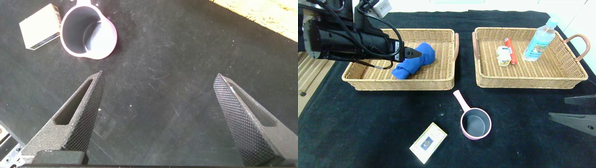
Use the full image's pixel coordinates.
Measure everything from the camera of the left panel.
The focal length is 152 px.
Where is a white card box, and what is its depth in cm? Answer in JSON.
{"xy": [41, 26], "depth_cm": 32.0}
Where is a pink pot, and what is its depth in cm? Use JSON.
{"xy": [88, 32], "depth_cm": 30.8}
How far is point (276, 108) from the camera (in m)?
0.22
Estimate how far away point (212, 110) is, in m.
0.25
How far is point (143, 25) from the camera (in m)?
0.28
